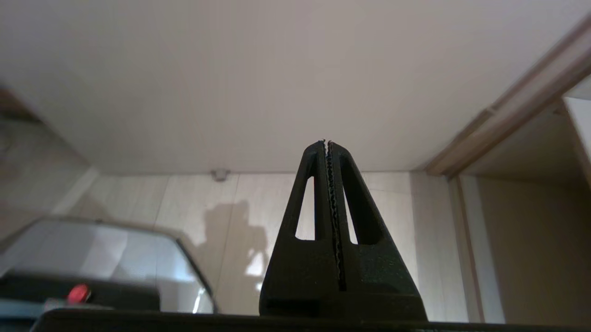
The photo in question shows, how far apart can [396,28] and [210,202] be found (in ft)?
1.976

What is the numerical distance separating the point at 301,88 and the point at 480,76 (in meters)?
0.333

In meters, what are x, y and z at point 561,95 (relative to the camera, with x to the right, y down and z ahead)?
(0.478, -0.128, 0.521)

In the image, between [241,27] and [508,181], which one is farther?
[508,181]

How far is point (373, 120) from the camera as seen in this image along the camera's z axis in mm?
665

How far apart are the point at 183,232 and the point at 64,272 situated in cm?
26.9

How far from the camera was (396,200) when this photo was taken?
892 mm

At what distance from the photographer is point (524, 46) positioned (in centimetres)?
47.3

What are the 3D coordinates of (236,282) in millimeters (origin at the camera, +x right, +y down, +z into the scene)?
(-148, 290, 740)

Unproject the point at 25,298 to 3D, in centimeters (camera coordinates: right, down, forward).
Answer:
(-46.8, 22.9, 51.0)

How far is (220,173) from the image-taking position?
0.818m

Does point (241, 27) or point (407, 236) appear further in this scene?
point (407, 236)

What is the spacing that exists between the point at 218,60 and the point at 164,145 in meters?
0.325

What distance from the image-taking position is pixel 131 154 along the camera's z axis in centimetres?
73.3

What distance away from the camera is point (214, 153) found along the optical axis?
2.454ft

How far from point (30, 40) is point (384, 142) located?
27.80 inches

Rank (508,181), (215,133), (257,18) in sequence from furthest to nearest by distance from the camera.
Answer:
(508,181) > (215,133) > (257,18)

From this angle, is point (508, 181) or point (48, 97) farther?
point (508, 181)

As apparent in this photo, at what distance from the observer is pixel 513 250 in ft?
2.517

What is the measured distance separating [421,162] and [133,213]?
821mm

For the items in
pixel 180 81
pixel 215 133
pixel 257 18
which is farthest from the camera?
pixel 215 133

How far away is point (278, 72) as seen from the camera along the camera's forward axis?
0.513 m

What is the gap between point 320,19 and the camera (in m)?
0.423
